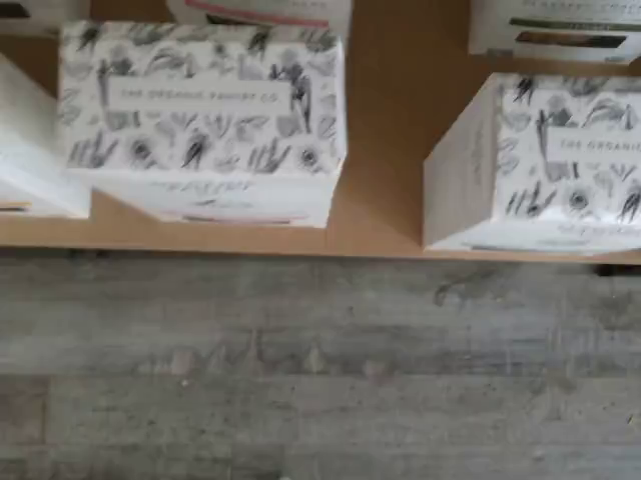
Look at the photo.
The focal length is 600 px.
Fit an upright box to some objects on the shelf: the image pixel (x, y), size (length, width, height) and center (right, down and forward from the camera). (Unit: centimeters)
white patterned cardboard box: [171, 122], [11.9, 7.4, 18.8], [-5.1, -5.0, 34.9] cm

